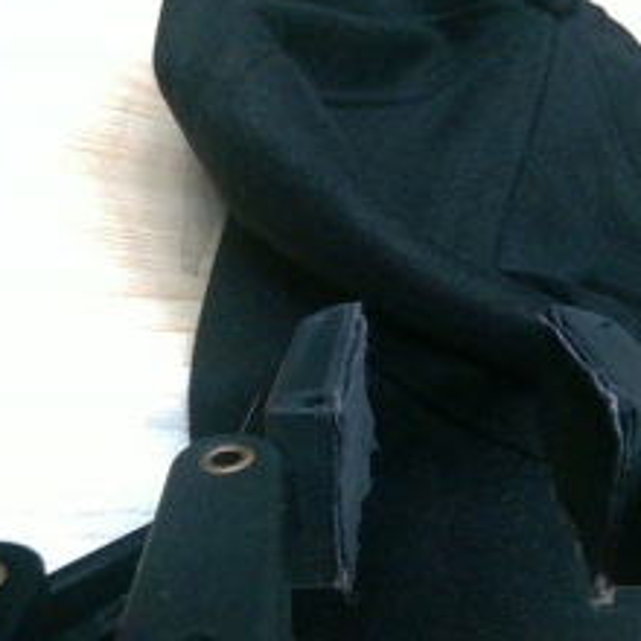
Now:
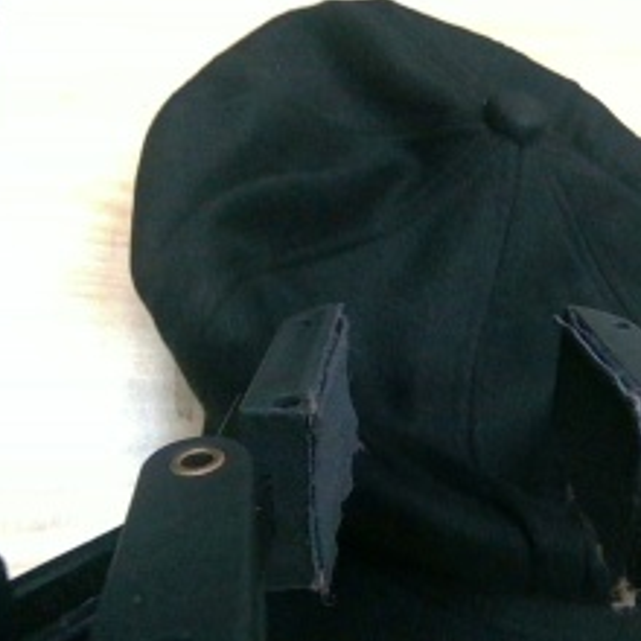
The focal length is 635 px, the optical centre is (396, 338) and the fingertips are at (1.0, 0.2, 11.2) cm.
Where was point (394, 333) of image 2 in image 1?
[420, 186]
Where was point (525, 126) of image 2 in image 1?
out of view
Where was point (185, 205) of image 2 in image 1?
out of view
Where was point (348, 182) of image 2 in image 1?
[382, 34]
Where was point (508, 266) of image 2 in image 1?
[539, 134]
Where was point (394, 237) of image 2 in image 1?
[421, 103]
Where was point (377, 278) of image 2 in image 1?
[403, 137]
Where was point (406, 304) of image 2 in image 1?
[434, 160]
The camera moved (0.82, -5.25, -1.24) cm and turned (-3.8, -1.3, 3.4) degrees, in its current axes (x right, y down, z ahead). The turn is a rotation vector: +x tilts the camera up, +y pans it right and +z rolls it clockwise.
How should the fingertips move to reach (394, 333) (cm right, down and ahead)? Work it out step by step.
Same point in image 1: (420, 186)
Lens distortion: small
With the camera's turn undone = (420, 186) rotated by (3.8, 1.3, -3.4) degrees = (425, 139)
Parallax in y = 139 − 333 = -194 px
Pixels from centre = 139 − 338 = -199 px
Depth = (focal length × move down − pixels from centre × move ahead) ÷ parallax = (635 × (-5.25) − (-199) × (-1.24)) ÷ (-194) = (-3333.75 − 246.76) ÷ (-194) = -3580.51 ÷ (-194) = 18.5 cm
Right of the camera = (x − centre x) × depth ÷ focal length = (394 − 396) × 18.5 ÷ 635 = -0.1 cm
Down from the camera = (y − centre y) × depth ÷ focal length = (333 − 338) × 18.5 ÷ 635 = -0.1 cm
Offset = (right, down, depth) − fingertips = (-0.1, -0.1, 18.5) − (1.0, 0.2, 11.2) = (-1.1, -0.3, 7.3) cm
Between the fingers? no
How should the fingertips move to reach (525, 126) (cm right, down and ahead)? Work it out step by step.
Same point in image 1: out of view, so can't triangulate
Depth by eye ≈ 19.5 cm
Right of the camera = (x − centre x) × depth ÷ focal length = (525 − 396) × 19.5 ÷ 635 = 4.0 cm
Down from the camera = (y − centre y) × depth ÷ focal length = (126 − 338) × 19.5 ÷ 635 = -6.5 cm
Offset = (right, down, depth) − fingertips = (4.0, -6.5, 19.5) − (1.0, 0.2, 11.2) = (3.0, -6.7, 8.3) cm
Between the fingers? no
